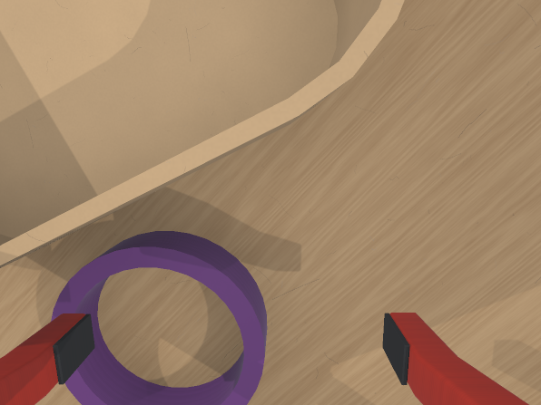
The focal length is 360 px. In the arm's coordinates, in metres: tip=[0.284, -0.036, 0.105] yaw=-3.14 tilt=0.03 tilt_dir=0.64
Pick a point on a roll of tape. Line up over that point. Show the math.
Roll of tape: at (143, 397)
Where the gripper would land: (243, 299)
Gap right in the image ≈ -0.052 m
Gap up in the image ≈ -0.059 m
Image right, in the arm's axes = (cos(yaw), sin(yaw)) = (cos(-3.14), sin(-3.14)) = (-1.000, -0.002)
Image up, in the arm's axes = (-sin(yaw), cos(yaw)) = (0.002, -1.000)
Move = gap right · image right + gap up · image up = -0.052 · (-1.000, -0.002) + (-0.059) · (0.002, -1.000) = (0.052, 0.059) m
Goal = tip + move = (0.284, -0.036) + (0.052, 0.059) = (0.336, 0.023) m
Length of the move = √(0.052² + 0.059²) = 0.079 m
Lined up already (within 0.02 m)? 0.079 ≥ 0.02, so no
